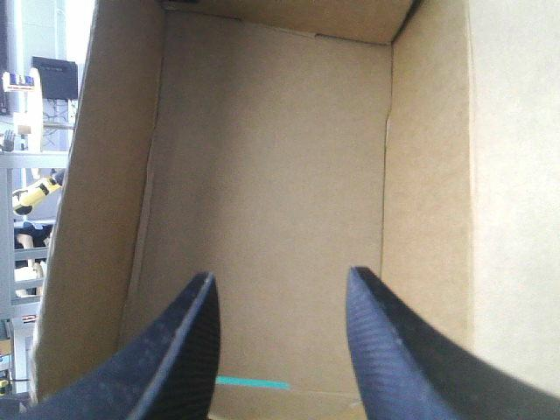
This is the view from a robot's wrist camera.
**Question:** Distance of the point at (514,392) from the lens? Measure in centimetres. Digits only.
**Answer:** 6.3

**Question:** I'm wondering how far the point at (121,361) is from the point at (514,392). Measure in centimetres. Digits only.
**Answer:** 6.3

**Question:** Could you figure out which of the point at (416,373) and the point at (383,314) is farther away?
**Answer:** point at (383,314)

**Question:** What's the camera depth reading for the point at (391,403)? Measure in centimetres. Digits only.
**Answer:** 8.0

